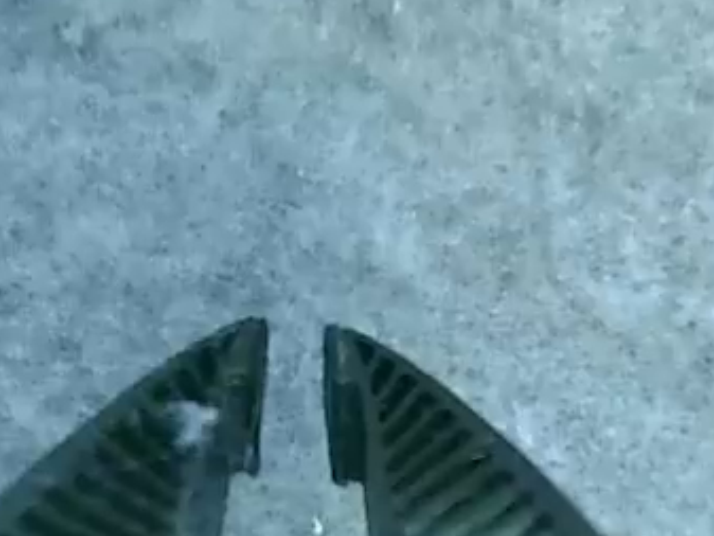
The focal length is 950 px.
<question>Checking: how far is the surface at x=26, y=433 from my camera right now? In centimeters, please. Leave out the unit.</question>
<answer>13.5</answer>
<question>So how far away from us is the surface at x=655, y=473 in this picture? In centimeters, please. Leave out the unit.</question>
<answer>14.0</answer>
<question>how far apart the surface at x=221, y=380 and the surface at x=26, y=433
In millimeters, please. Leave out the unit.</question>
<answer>39</answer>
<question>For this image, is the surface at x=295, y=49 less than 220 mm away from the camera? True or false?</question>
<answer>true</answer>
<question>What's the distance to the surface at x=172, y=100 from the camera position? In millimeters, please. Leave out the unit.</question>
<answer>137</answer>
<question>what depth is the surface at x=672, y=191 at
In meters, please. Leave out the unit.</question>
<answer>0.141</answer>
